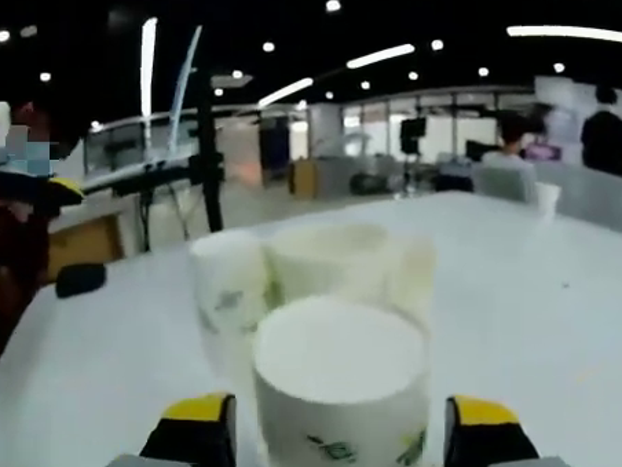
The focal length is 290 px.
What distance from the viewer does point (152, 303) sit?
0.274m

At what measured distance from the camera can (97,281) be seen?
0.322m

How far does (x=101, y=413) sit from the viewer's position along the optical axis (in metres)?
0.121

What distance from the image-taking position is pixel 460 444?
0.058 metres

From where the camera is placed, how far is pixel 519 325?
0.615 ft

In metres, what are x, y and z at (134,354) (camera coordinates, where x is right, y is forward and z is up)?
(-0.142, 0.186, -0.090)

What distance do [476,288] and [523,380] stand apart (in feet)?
0.463

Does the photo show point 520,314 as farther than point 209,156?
No

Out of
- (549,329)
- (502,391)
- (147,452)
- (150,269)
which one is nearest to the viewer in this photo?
(147,452)

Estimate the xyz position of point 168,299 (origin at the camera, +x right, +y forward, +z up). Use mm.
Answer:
(-155, 283, -67)

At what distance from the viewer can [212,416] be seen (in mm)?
79

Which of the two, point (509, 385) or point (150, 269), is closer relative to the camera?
point (509, 385)

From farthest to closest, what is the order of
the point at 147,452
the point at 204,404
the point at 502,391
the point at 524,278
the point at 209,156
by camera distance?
the point at 209,156, the point at 524,278, the point at 502,391, the point at 204,404, the point at 147,452

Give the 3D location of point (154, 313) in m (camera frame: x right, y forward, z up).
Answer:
(-0.157, 0.253, -0.074)

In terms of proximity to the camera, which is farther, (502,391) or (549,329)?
(549,329)

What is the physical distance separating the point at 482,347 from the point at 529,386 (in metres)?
0.049

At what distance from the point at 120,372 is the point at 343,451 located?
0.609ft

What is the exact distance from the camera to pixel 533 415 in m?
0.100

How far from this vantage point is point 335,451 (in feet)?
0.211

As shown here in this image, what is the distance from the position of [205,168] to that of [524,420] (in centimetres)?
64.8

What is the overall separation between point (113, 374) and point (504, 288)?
14.34 inches

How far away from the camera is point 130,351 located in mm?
190

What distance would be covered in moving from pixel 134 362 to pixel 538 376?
287 millimetres
